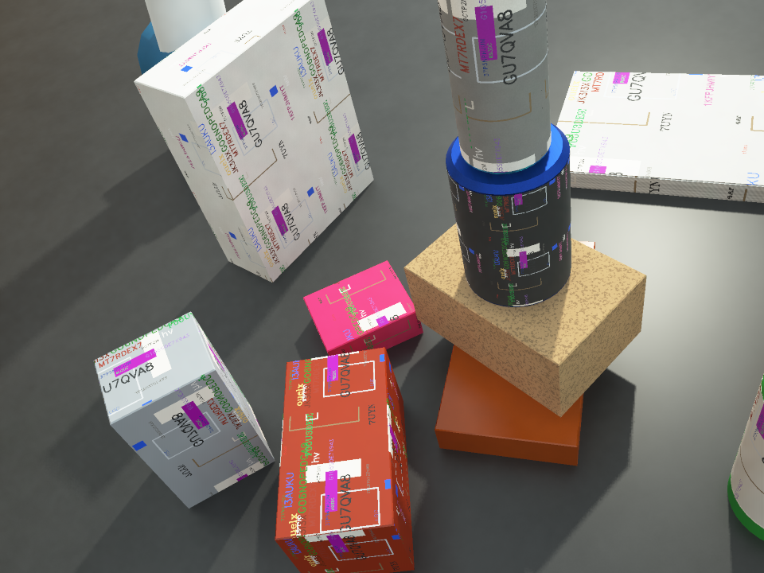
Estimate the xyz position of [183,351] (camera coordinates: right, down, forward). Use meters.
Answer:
(-0.132, 0.043, 0.479)

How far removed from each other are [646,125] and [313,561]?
1.659 ft

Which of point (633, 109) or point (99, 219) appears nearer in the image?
point (633, 109)

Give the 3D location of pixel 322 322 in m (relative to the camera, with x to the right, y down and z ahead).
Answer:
(-0.049, 0.030, 0.598)

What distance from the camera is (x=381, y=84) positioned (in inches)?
34.26

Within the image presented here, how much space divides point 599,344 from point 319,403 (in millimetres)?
194

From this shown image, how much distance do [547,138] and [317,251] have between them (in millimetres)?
338

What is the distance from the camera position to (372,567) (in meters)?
0.471

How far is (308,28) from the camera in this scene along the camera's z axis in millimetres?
604

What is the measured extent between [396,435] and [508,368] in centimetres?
9.3

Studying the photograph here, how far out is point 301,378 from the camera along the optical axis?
50.9cm

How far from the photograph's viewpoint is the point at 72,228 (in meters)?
0.806

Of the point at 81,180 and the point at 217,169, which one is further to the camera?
the point at 81,180

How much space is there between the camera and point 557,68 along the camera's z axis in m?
0.819

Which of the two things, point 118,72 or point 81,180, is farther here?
point 118,72

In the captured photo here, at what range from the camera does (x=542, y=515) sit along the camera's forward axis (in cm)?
48.5

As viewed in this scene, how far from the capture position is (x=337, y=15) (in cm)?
100.9
